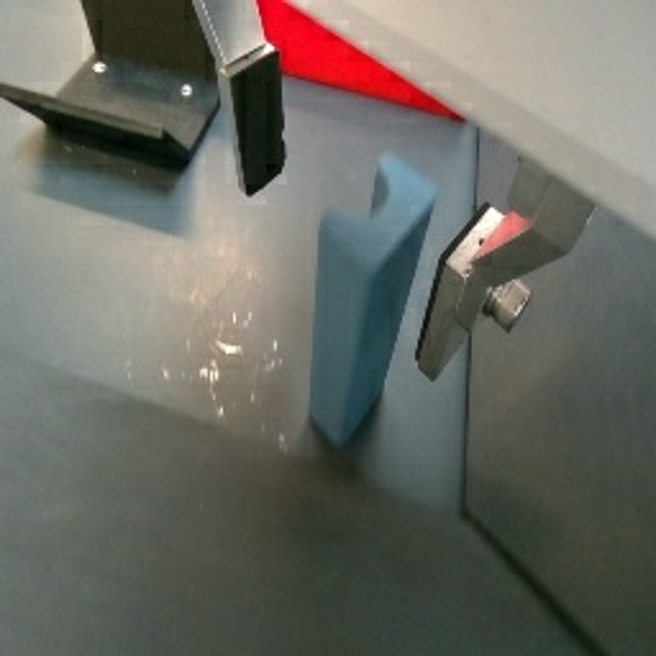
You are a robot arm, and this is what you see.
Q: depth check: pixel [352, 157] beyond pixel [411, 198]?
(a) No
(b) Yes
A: b
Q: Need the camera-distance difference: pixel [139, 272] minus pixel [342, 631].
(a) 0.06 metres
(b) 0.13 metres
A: b
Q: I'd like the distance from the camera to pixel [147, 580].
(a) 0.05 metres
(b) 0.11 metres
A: b
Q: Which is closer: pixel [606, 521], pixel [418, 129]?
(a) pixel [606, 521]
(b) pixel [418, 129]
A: a
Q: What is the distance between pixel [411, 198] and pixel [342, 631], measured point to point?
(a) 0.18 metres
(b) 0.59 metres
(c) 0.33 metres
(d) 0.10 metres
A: d
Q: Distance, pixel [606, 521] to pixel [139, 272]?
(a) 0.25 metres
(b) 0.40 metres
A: a
